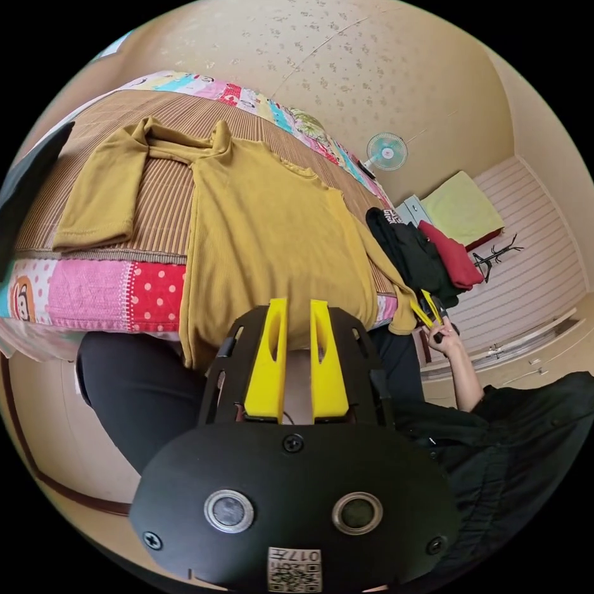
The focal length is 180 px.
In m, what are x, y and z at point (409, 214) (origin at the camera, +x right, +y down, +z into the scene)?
(1.749, -1.318, 2.313)

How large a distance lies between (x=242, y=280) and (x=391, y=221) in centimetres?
77.6

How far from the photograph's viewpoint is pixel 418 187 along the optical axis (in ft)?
6.956

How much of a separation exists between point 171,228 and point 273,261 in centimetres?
18.5

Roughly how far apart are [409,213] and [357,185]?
1.892 meters

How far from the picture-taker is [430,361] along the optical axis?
250.9 cm

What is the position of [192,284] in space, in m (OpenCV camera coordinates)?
(-0.139, -0.017, 0.216)

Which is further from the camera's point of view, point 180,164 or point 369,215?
point 369,215

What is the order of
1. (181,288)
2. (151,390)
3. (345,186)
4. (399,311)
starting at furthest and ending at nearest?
(345,186)
(399,311)
(181,288)
(151,390)

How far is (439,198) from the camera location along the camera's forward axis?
2.013 metres

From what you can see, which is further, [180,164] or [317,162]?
[317,162]

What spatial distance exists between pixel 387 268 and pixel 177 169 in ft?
2.388

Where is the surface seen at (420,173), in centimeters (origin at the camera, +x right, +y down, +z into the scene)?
(178.9, -184.4, 189.0)

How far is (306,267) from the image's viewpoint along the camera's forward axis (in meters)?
0.368

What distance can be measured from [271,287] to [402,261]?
669 millimetres

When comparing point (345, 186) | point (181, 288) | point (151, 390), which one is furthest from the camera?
point (345, 186)

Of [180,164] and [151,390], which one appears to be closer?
[151,390]

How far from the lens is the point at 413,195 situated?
2.229 m

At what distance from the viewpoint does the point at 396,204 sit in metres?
2.452

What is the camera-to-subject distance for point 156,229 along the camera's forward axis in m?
0.215

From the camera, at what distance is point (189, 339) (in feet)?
0.690

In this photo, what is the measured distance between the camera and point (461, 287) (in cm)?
66.4

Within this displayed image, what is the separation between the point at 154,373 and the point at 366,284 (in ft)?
1.697
